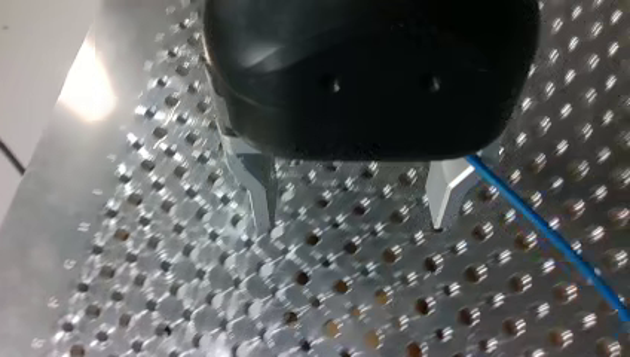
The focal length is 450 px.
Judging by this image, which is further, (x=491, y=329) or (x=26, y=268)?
(x=26, y=268)

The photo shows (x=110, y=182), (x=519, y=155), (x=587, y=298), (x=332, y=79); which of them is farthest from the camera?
(x=110, y=182)

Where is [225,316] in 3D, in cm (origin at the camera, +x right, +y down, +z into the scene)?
(-4.7, 6.1, 22.5)

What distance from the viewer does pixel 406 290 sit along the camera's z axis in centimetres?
21.8

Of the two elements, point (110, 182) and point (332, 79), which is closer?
point (332, 79)

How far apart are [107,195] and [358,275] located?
145mm

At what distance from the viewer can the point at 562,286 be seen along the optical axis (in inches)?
8.24

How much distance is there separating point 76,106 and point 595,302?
0.296 metres

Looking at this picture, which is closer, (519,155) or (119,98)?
(519,155)

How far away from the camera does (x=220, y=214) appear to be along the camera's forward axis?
9.46 inches

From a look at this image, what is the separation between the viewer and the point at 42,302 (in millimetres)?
238

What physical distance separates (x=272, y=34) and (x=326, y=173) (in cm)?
16.9

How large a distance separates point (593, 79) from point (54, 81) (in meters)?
0.315

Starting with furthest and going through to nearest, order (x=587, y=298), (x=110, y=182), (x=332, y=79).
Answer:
(x=110, y=182)
(x=587, y=298)
(x=332, y=79)

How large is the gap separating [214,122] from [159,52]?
0.199 feet

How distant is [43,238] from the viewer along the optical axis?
0.817 ft

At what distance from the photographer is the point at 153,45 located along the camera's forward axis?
0.277m

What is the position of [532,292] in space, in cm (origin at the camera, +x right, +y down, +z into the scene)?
(9.9, 4.6, 21.0)

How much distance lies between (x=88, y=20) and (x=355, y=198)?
0.704 feet

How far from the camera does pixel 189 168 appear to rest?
25.0 centimetres

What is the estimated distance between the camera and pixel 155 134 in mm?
259

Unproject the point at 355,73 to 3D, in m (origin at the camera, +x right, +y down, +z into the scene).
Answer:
(0.006, -0.020, 0.075)

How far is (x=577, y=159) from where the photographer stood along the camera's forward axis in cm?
22.5
